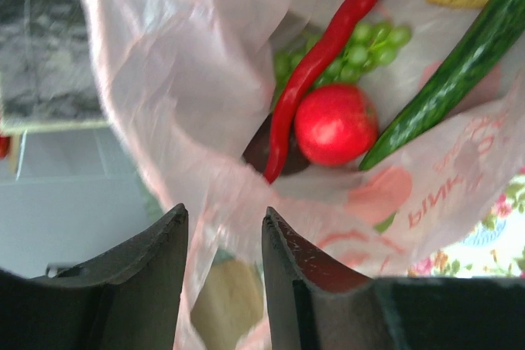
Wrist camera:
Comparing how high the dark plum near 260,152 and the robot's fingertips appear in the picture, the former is higher.
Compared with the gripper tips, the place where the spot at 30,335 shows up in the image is lower.
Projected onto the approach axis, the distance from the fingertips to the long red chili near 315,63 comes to 21 cm.
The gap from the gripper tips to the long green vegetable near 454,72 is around 22 cm.
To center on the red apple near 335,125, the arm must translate right.
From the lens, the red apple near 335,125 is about 30 cm away.
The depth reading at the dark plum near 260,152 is 36 cm.
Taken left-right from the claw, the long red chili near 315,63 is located 8 cm to the right.
